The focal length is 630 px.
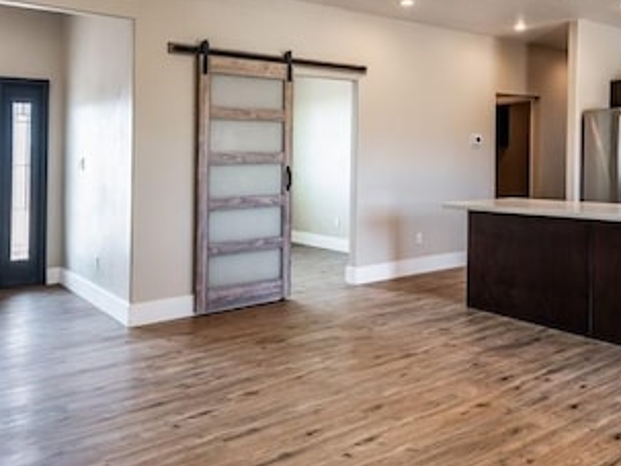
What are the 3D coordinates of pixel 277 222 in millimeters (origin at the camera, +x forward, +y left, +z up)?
(5847, 287, 106)

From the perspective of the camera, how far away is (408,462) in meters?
2.76

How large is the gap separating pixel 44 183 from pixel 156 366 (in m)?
3.38

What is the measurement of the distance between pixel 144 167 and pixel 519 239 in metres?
3.04

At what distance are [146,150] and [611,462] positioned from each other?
3.88 m

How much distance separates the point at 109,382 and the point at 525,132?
7477mm

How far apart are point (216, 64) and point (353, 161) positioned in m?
1.84

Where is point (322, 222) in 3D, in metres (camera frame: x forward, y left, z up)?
(9.24, -0.20, 0.17)

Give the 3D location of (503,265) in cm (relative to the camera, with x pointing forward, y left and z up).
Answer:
(506, -159, -26)

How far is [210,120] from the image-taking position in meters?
5.30

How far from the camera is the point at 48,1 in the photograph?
4552mm

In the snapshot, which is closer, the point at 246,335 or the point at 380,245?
the point at 246,335

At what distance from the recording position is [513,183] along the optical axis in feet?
30.9

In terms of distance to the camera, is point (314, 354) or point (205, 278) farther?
point (205, 278)

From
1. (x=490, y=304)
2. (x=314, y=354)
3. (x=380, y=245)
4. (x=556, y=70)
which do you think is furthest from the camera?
(x=556, y=70)

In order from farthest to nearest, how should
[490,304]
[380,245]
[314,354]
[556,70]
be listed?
[556,70], [380,245], [490,304], [314,354]

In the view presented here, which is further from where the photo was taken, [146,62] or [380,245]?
[380,245]

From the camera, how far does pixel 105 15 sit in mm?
4824

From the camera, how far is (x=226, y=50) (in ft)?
17.5

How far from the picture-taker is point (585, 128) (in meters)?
6.41

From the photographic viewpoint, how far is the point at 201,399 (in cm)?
354

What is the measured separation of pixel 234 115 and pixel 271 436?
3098 mm

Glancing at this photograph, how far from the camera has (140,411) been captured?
133 inches
